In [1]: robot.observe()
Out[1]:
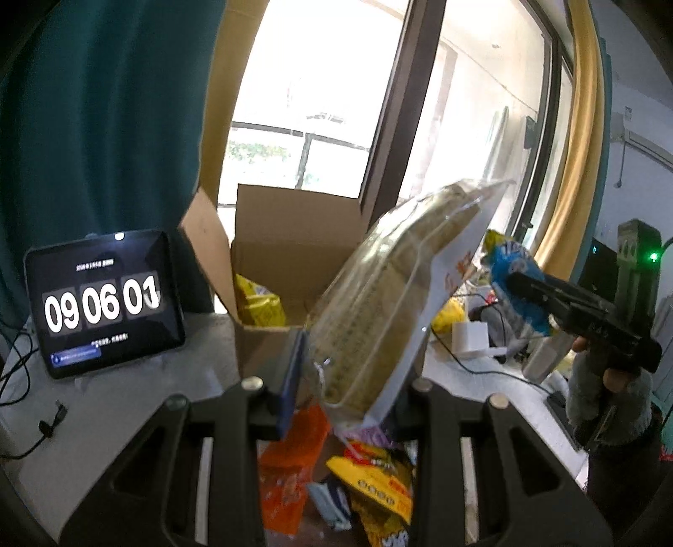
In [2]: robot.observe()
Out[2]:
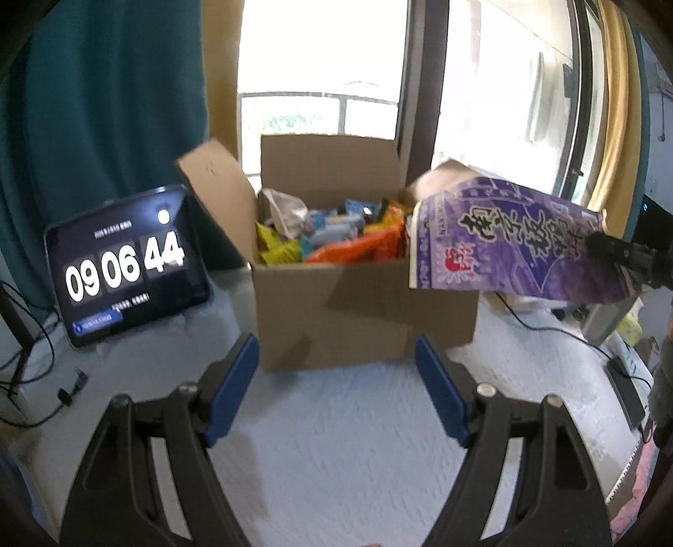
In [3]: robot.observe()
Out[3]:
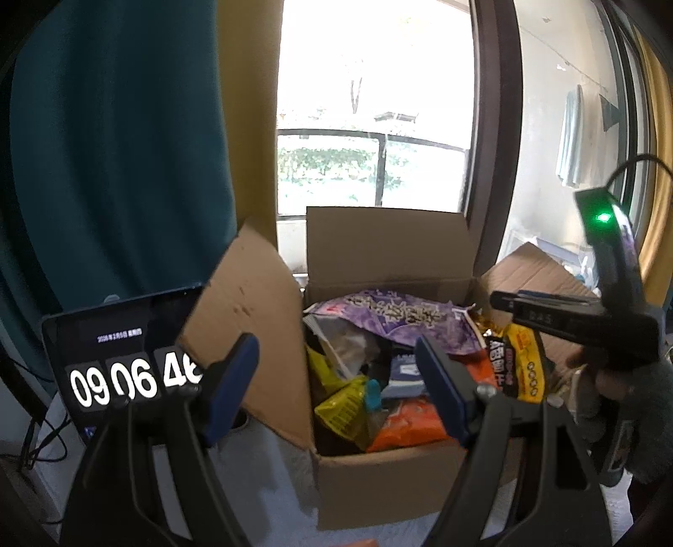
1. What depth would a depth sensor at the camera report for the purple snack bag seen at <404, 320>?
11.1 inches
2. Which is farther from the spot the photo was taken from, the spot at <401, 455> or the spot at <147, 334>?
the spot at <147, 334>
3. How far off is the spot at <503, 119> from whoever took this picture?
11.5 inches
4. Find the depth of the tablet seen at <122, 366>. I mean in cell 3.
7.9 inches
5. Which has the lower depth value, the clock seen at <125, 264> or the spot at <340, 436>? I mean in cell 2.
the spot at <340, 436>
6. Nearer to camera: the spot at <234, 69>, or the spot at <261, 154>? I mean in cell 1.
the spot at <234, 69>
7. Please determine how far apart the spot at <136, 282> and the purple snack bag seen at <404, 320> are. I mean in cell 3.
12.4 inches
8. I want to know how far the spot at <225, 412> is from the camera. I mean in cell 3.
2.9 inches
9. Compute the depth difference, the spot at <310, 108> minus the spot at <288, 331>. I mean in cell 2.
53.0 inches
